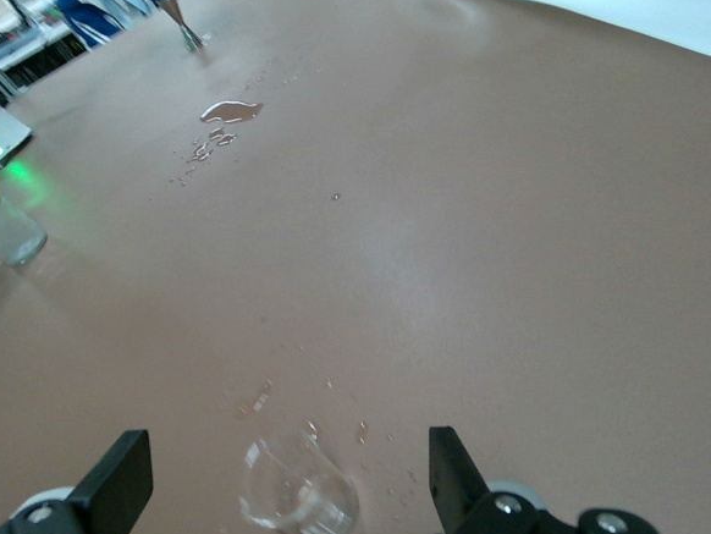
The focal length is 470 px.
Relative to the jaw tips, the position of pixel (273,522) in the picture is lower.
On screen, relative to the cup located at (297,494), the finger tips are higher.
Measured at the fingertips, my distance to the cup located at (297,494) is 0.164 m.
